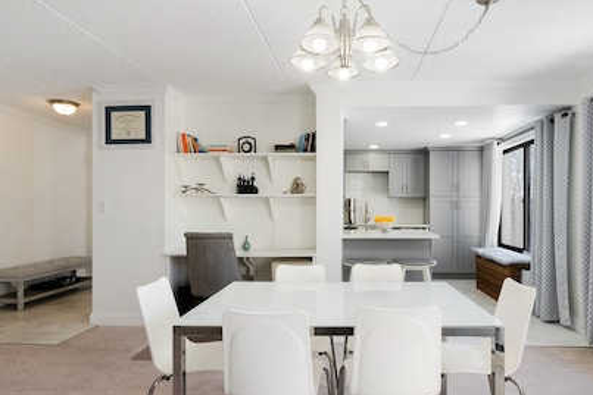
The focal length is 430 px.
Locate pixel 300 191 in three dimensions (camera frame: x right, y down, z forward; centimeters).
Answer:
(7, -6, 474)

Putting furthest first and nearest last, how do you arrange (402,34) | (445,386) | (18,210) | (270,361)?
1. (18,210)
2. (402,34)
3. (445,386)
4. (270,361)

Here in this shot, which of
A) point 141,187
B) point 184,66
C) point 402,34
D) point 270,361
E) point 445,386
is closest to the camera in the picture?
point 270,361

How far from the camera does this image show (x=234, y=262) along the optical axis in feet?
12.7

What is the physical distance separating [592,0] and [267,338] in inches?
104

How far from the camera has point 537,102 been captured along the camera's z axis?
3.98 meters

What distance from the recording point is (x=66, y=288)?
5960mm

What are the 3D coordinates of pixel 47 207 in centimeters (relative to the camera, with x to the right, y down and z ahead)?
(-341, 16, 635)

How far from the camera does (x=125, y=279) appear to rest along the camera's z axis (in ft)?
15.0

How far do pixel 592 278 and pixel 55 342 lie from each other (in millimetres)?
4723

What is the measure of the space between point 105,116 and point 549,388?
4641mm

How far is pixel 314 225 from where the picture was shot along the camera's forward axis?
476 centimetres

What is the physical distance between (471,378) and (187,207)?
343 cm

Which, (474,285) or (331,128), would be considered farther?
(474,285)

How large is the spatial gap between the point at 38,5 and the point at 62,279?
14.4 ft

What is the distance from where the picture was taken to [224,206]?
4.84 metres

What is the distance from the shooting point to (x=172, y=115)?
4.74 meters

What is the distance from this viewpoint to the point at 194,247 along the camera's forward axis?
3.89 m

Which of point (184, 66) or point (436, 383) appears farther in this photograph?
point (184, 66)

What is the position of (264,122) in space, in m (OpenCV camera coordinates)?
(-0.34, -0.83, 4.89)

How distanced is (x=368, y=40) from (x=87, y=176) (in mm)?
6204

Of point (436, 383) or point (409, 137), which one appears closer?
point (436, 383)

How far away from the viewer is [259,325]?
1.55m
